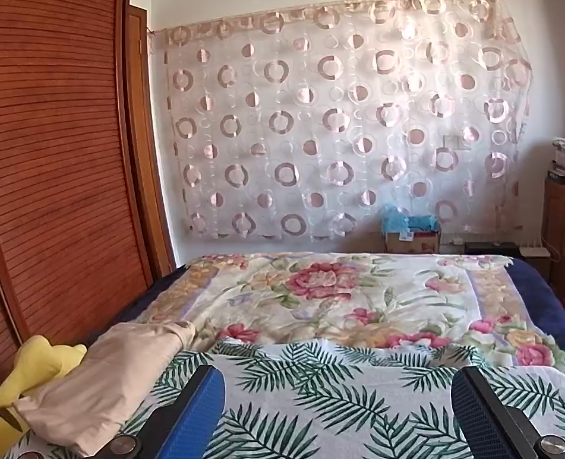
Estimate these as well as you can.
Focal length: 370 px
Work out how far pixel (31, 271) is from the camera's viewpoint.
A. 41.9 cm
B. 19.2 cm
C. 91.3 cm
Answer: C.
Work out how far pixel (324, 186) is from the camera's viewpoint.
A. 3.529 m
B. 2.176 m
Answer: B.
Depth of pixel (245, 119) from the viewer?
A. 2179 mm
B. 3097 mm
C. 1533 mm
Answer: A.
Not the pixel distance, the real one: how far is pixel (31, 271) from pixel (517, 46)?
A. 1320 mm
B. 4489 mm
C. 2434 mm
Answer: C.
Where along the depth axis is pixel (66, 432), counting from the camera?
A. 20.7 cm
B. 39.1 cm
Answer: B.
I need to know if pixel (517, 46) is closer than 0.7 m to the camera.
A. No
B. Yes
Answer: A.
